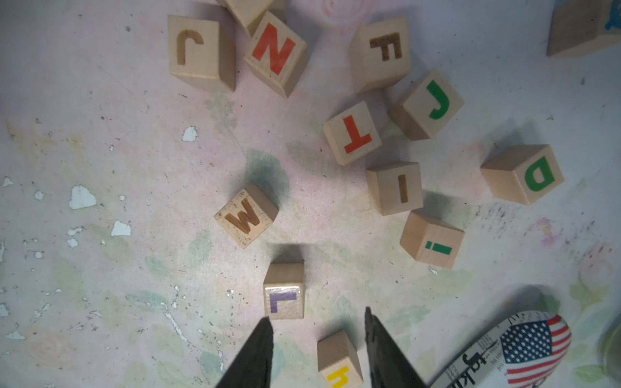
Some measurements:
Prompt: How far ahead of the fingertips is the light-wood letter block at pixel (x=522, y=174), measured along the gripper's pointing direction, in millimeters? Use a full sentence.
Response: The light-wood letter block at pixel (x=522, y=174) lies ahead of the gripper tips, along the gripper axis, by 83 mm.

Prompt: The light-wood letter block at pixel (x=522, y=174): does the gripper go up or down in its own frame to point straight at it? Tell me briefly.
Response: Move up.

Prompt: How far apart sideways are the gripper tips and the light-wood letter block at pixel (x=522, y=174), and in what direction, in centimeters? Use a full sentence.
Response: The horizontal offset in the image from the tool tip to the light-wood letter block at pixel (x=522, y=174) is 14.5 cm to the right.

